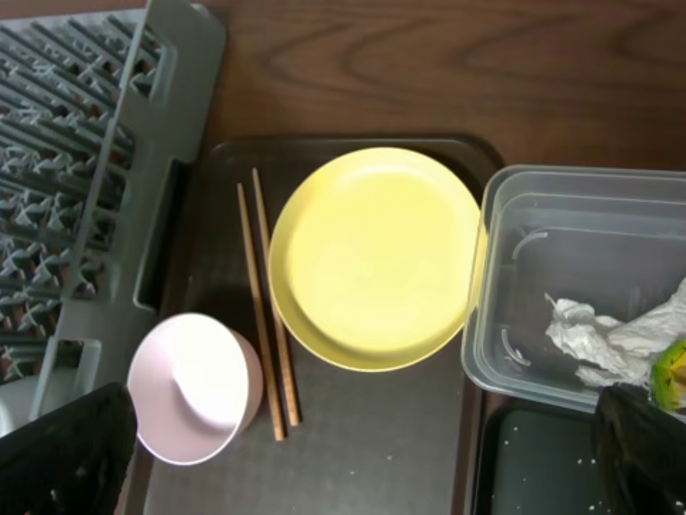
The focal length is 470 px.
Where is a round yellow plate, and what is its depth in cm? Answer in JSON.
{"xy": [372, 248], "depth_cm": 40.0}
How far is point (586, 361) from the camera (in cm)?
32.1
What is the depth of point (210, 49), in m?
0.491
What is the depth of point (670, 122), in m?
0.348
